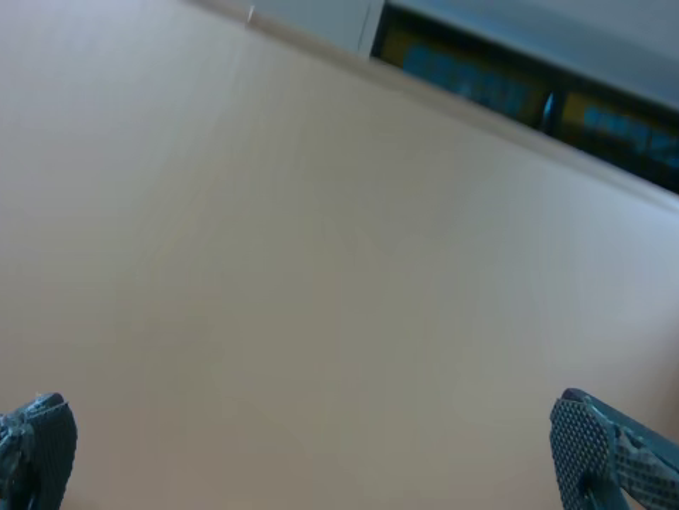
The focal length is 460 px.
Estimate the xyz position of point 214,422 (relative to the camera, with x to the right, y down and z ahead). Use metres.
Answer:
(-0.174, 0.232, 0.625)

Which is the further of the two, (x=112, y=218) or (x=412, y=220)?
(x=412, y=220)

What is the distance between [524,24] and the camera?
249.2 cm

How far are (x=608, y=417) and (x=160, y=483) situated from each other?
2.159ft

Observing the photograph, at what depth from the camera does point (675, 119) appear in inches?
107.49

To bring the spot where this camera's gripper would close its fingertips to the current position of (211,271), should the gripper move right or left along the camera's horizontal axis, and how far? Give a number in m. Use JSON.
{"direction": "left", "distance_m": 0.174}

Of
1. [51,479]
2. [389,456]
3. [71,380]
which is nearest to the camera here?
[51,479]

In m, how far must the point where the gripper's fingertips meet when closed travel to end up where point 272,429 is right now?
0.60

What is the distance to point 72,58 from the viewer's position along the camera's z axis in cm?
60.7

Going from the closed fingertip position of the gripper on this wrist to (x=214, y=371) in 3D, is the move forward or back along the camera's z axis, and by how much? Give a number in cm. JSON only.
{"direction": "forward", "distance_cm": 53.4}

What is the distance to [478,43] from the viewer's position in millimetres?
2762

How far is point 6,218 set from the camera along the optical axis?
0.57 m

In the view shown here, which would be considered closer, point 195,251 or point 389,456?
point 195,251

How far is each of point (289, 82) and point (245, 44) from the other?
8.5 cm

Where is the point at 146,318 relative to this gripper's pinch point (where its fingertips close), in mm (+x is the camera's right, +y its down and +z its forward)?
(-256, 52, 514)

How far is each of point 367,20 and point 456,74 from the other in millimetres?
602

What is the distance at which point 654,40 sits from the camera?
7.437ft

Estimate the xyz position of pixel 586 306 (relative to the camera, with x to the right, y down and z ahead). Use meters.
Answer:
(0.415, 0.087, 0.793)

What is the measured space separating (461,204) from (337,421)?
386mm

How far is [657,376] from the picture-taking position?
82.6 centimetres

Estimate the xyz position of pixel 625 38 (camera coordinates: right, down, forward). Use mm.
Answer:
(1404, -1060, 2318)

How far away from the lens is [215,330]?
0.63 m

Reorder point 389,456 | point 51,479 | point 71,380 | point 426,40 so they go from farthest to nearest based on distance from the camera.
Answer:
point 426,40
point 389,456
point 71,380
point 51,479

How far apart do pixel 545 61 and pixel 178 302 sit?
2828 mm

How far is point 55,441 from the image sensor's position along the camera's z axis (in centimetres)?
8.3

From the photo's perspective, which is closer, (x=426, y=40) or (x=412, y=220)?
(x=412, y=220)

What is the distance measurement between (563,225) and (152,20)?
2.365ft
